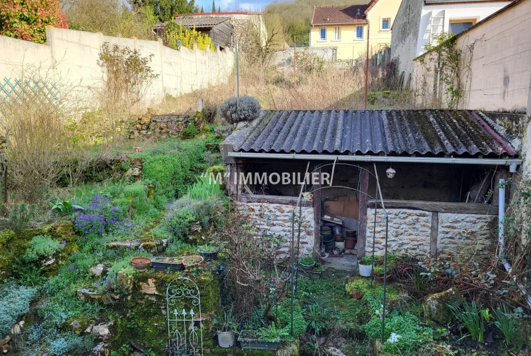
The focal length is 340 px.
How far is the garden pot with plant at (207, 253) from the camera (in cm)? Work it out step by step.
Opposite edges: (197, 251), (218, 251)
Physical size ≈ 33.4 cm
Apparent size = 218 - 197 = 21 px
Distance from the camera = focal length · physical size / apparent size = 340 · 33.4 / 21 = 540.8 cm
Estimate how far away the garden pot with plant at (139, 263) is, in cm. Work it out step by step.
Opposite edges: (130, 263), (150, 263)
Physical size ≈ 29.8 cm
Apparent size = 150 - 130 = 20 px
Distance from the camera = focal length · physical size / apparent size = 340 · 29.8 / 20 = 506.6 cm
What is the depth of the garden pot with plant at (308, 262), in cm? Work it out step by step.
Opposite edges: (298, 262), (315, 262)
Physical size ≈ 33.5 cm
Apparent size = 315 - 298 = 17 px
Distance from the camera = focal length · physical size / apparent size = 340 · 33.5 / 17 = 670.0 cm
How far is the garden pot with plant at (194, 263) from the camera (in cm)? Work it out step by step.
Opposite edges: (183, 265), (202, 257)
Physical size ≈ 32.3 cm
Apparent size = √((202 - 183)² + (265 - 257)²) = 21 px
Distance from the camera = focal length · physical size / apparent size = 340 · 32.3 / 21 = 523.0 cm
